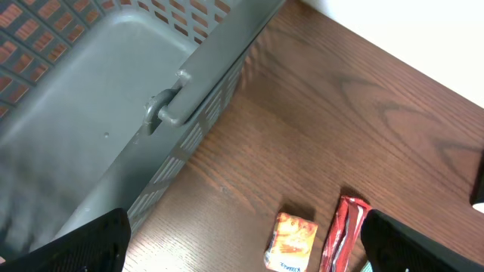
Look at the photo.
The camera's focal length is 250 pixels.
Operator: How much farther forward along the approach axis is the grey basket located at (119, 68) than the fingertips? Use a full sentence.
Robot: The axial distance from the jaws to the grey basket located at (119, 68) is 27.6 cm.
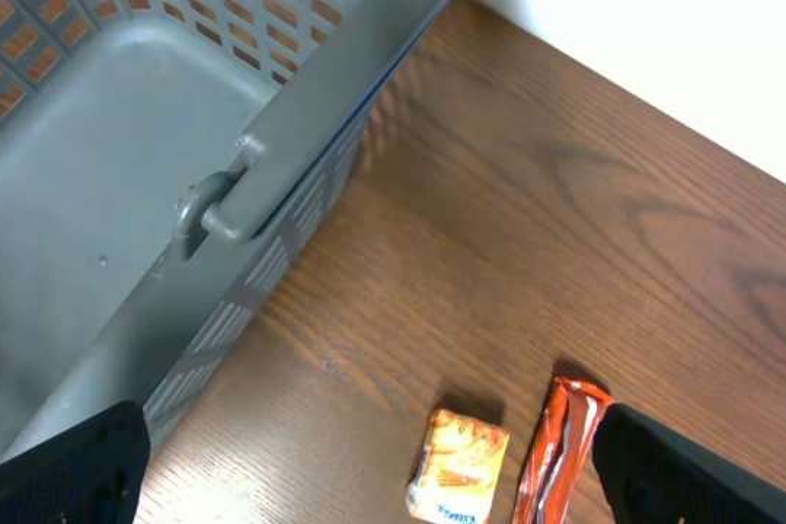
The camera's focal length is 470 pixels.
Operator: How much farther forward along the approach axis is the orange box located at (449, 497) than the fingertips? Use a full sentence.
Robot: The axial distance from the jaws to the orange box located at (449, 497) is 14.7 cm.
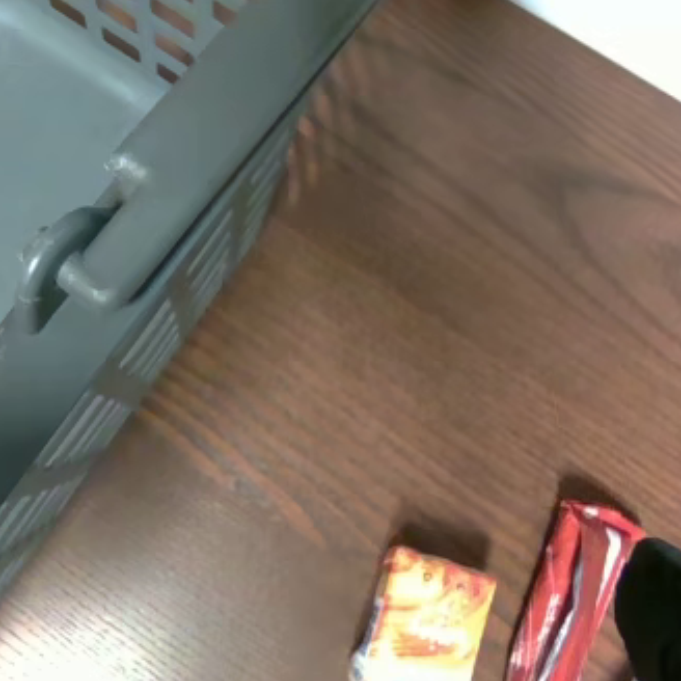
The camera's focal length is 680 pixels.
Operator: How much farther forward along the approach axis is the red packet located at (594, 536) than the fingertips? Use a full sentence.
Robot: The axial distance from the jaws to the red packet located at (594, 536) is 19.6 cm.
